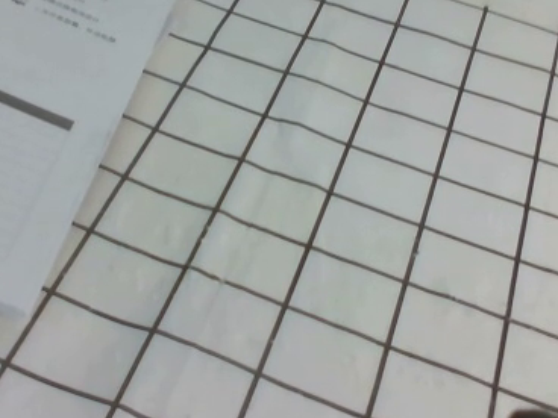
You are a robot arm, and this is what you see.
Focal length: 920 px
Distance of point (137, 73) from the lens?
Approximately 0.486 metres.
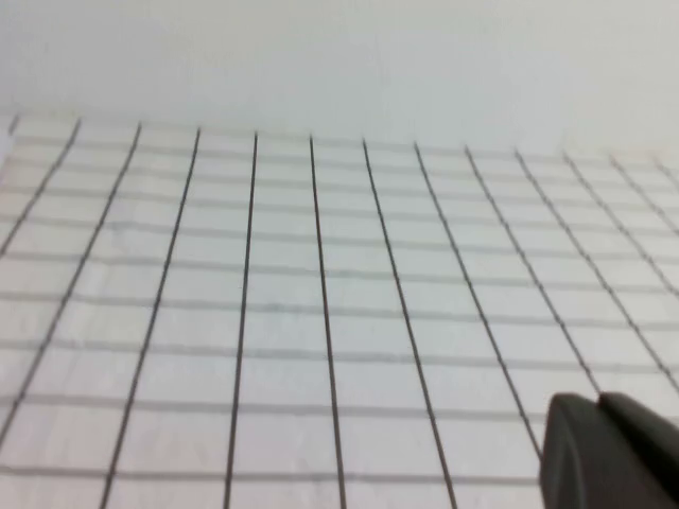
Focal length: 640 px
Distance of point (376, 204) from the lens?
Approximately 0.501 metres.
